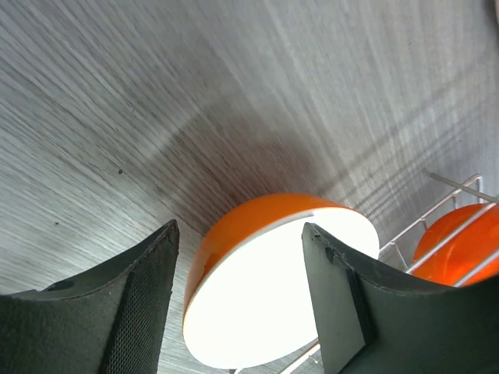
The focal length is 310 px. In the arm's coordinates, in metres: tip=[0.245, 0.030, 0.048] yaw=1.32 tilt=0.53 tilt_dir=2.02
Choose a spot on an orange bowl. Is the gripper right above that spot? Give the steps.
Orange bowl: at (235, 226)
Spot straight below the gripper: (243, 226)
Offset right in the picture ≈ -0.005 m
Offset up in the picture ≈ 0.002 m
Picture right, in the arm's axes = (cos(yaw), sin(yaw)) = (cos(1.32), sin(1.32)) = (0.248, 0.969)
Picture up, in the arm's axes = (-sin(yaw), cos(yaw)) = (-0.969, 0.248)
Move = offset right × picture right + offset up × picture up = -0.005 × (0.248, 0.969) + 0.002 × (-0.969, 0.248) = (-0.003, -0.004) m
New position = tip + move = (0.245, 0.030) + (-0.003, -0.004) = (0.242, 0.026) m
Distance to move = √((-0.003)² + (-0.004)²) = 0.005 m
Lined up (within 0.02 m)? 0.005 < 0.02, so yes
